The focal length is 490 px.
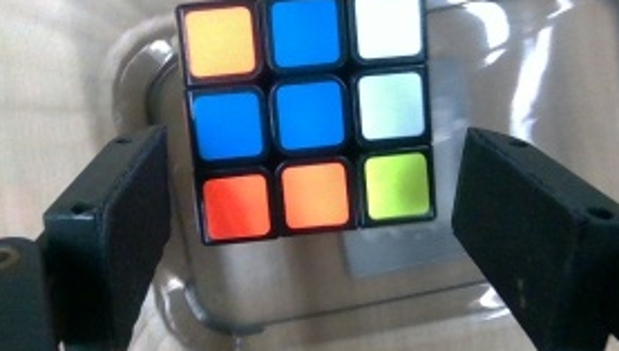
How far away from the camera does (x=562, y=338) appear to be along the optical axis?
7.8 cm

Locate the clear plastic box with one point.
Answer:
[575, 14]

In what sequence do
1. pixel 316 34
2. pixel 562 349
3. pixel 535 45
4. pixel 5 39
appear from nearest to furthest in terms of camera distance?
pixel 562 349, pixel 316 34, pixel 5 39, pixel 535 45

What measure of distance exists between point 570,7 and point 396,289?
0.119 m

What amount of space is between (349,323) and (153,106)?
10.7 centimetres

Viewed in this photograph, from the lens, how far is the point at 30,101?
0.531 feet

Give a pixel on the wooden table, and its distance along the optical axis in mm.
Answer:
(16, 5), 156 mm

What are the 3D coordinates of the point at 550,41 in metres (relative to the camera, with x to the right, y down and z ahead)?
(0.086, -0.048, 0.179)

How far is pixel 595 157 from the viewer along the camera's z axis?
0.187m

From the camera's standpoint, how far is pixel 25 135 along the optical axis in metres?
0.164

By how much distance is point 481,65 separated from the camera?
177 millimetres

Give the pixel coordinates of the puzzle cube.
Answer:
[307, 112]

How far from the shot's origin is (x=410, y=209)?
0.117 m

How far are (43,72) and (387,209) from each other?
0.128m

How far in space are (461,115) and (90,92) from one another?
0.435 feet

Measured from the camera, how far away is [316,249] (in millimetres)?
181

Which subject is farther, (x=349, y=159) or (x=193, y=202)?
(x=193, y=202)

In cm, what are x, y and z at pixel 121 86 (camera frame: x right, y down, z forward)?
(-6.6, -3.1, 16.4)

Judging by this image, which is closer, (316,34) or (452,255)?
(316,34)

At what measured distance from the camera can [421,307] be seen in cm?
18.9
